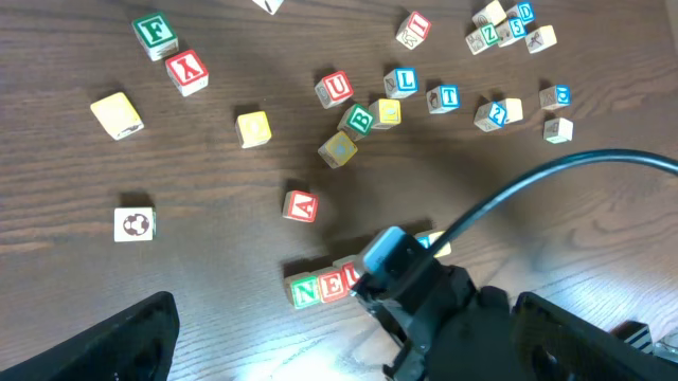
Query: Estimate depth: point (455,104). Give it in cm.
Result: Around 46.6 cm.
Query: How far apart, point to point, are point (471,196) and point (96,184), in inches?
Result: Roughly 18.3 in.
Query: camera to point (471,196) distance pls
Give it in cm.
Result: I'd estimate 50.6 cm.
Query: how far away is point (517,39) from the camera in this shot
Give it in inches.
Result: 20.9 in or so.
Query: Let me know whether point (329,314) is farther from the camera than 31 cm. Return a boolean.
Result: True
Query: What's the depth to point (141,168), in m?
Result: It's about 0.348 m away.
